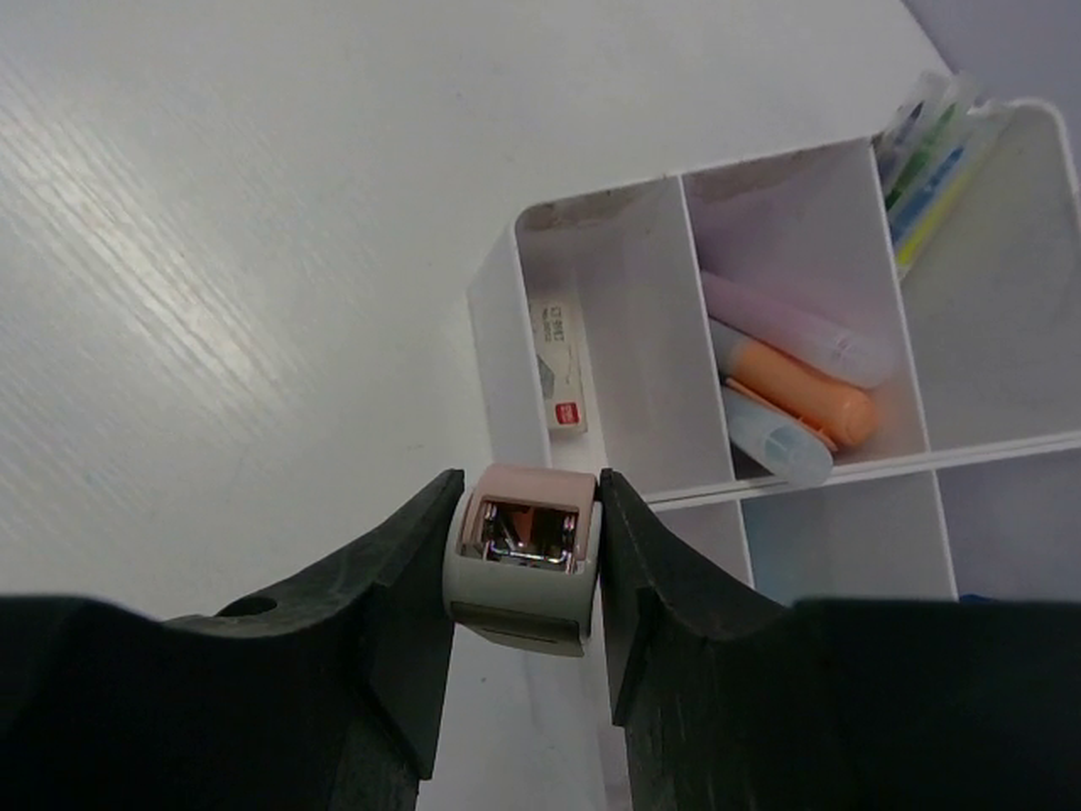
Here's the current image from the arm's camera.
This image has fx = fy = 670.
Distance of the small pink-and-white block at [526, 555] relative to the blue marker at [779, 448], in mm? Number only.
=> 87
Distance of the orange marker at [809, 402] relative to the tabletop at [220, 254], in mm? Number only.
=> 206
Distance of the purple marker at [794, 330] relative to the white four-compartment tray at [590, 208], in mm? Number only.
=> 73
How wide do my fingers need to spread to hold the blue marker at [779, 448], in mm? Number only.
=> 15
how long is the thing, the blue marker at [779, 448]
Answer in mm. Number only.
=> 34
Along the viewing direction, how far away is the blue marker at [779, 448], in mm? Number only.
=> 176
